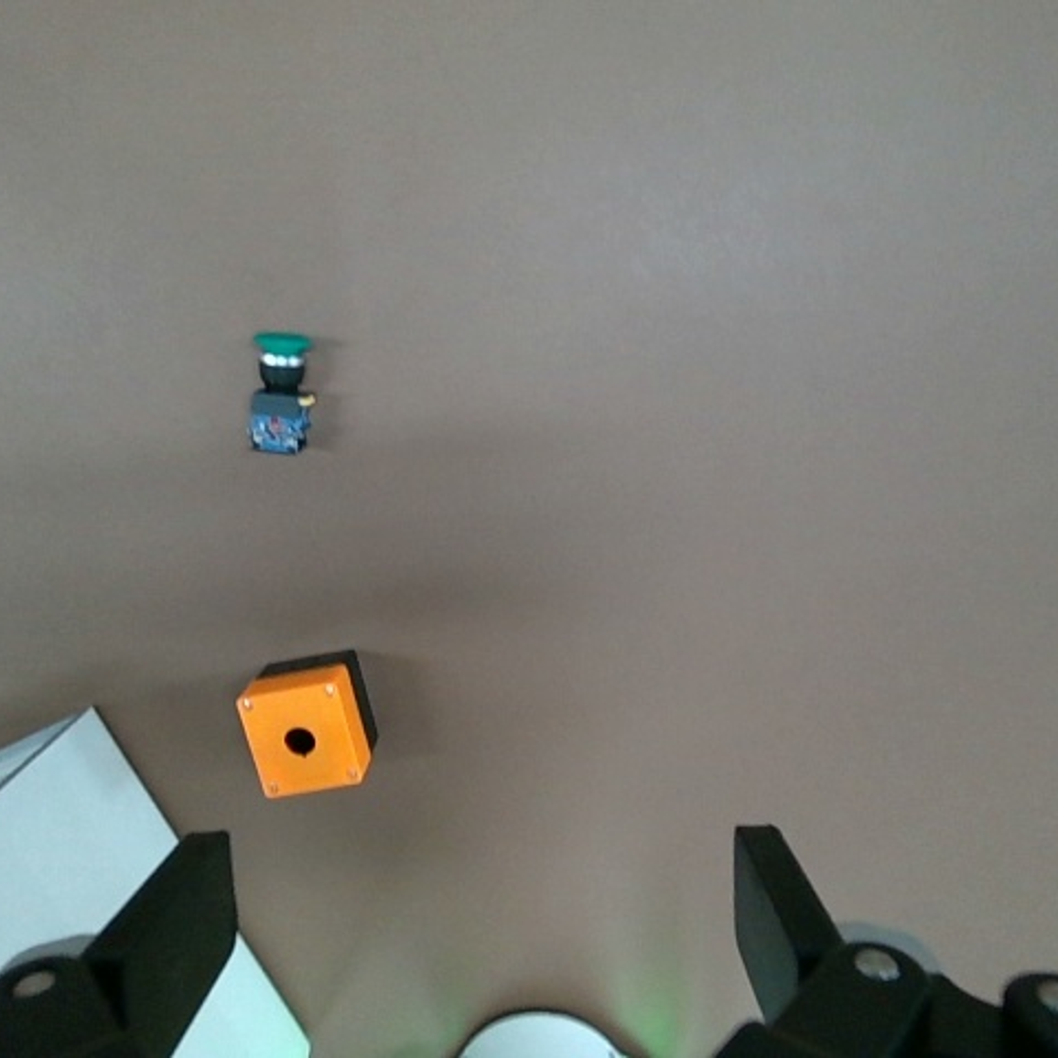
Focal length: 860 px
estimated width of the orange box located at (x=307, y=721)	89mm
